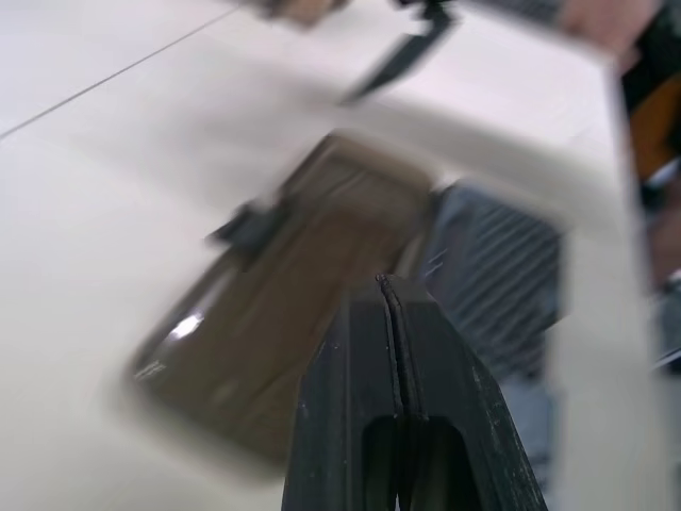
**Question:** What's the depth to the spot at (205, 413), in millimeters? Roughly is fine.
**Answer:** approx. 159 mm

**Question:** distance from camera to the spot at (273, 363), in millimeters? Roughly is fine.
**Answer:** approx. 178 mm

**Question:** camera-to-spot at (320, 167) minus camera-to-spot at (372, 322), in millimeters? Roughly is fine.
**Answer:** approx. 199 mm

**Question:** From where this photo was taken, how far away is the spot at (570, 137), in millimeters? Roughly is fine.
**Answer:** approx. 405 mm

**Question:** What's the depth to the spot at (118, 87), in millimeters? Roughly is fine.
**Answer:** approx. 301 mm

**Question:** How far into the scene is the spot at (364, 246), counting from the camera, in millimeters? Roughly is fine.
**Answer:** approx. 235 mm

